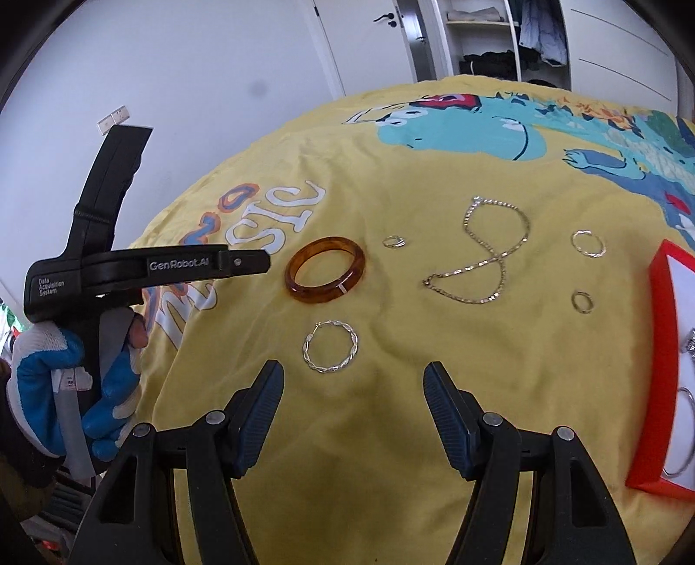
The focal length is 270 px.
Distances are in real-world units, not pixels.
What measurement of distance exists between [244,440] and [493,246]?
8.83 inches

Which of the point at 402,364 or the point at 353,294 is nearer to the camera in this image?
the point at 402,364

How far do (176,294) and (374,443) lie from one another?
0.269m

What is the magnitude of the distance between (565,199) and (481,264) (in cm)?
15.8

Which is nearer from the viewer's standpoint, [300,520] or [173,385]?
[300,520]

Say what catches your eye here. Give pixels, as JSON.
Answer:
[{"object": "red box", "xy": [663, 347]}, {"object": "silver chain", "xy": [499, 256]}, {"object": "bangle", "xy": [322, 294]}, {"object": "twisted silver hoop", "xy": [355, 342]}]

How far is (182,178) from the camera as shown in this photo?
1167 mm

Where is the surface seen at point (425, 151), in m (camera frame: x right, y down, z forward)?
(0.106, -0.214, 0.345)

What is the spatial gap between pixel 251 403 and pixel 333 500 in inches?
3.47

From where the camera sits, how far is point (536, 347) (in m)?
0.143

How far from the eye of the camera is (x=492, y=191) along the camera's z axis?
0.250 m

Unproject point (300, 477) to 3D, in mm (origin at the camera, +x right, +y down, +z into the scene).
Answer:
(-31, 107, 130)

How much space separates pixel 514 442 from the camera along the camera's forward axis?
0.060 meters

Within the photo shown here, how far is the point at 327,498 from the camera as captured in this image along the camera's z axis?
11.9 centimetres

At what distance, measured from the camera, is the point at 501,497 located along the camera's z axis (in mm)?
43

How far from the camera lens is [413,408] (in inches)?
5.66

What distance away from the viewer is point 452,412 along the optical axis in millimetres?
80

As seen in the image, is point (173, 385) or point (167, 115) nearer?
point (173, 385)
